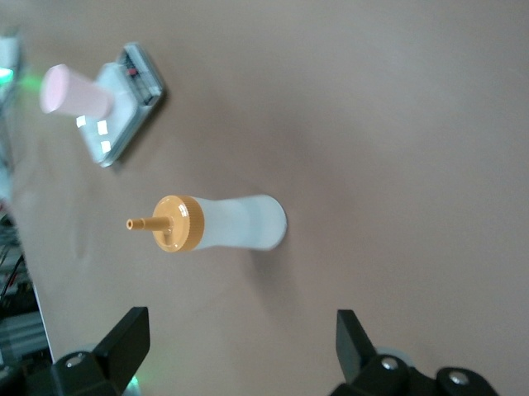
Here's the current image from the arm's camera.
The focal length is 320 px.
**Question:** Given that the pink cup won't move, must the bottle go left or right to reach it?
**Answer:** left

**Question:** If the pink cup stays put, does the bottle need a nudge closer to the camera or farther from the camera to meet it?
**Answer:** farther

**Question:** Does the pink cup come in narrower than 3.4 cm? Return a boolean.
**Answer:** false

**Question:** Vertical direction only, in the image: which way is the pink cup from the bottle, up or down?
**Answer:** up

